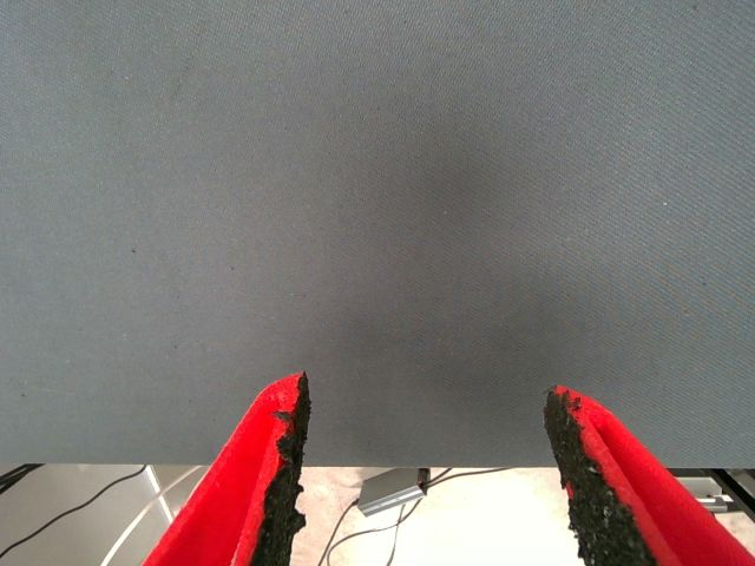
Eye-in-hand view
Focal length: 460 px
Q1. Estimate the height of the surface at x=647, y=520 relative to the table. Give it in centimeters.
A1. approx. 10.2 cm

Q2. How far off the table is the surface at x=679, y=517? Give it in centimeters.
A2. approx. 10.2 cm

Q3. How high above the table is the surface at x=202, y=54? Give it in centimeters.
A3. approx. 0.0 cm

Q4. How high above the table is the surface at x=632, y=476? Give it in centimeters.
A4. approx. 9.4 cm

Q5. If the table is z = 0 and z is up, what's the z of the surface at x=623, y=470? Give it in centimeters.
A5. approx. 9.2 cm

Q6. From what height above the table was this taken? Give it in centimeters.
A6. approx. 15.2 cm

